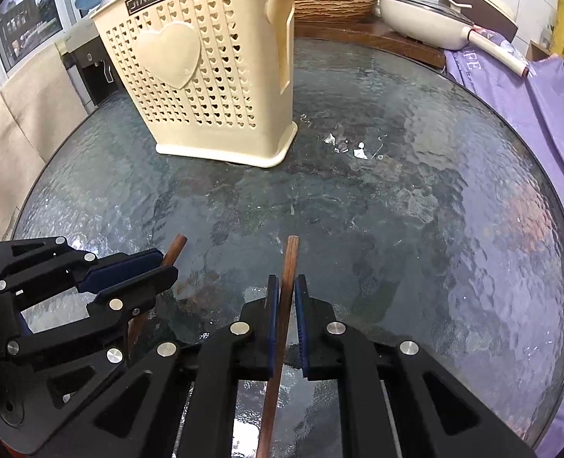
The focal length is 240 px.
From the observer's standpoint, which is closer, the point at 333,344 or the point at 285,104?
the point at 333,344

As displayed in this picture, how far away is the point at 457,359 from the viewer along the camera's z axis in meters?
0.099

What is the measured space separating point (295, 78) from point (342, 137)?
145 millimetres

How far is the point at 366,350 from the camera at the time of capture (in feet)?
0.217

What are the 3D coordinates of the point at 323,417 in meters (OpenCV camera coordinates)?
(0.021, 0.099, 0.095)

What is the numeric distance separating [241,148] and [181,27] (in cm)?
10.3

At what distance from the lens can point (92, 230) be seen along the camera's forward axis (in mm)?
167

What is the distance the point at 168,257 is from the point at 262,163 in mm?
98

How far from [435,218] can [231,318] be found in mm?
154

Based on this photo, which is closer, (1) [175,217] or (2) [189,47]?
(2) [189,47]

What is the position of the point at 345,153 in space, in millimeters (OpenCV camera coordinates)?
(53, -63, 187)

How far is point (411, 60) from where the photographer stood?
31.9cm

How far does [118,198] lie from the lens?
0.182 meters

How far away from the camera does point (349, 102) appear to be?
0.755ft

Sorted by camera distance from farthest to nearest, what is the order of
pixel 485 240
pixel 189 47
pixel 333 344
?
pixel 485 240
pixel 189 47
pixel 333 344

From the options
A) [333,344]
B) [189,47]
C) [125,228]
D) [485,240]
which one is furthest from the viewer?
[125,228]

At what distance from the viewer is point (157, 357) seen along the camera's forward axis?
5.9cm

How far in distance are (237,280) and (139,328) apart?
0.234 feet

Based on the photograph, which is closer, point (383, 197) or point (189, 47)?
point (189, 47)

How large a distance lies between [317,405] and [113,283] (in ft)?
0.417

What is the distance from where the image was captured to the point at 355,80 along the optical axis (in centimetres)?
26.3

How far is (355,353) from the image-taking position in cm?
6.5

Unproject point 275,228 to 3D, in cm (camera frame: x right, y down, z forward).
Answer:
(-0.4, 0.0, 15.4)
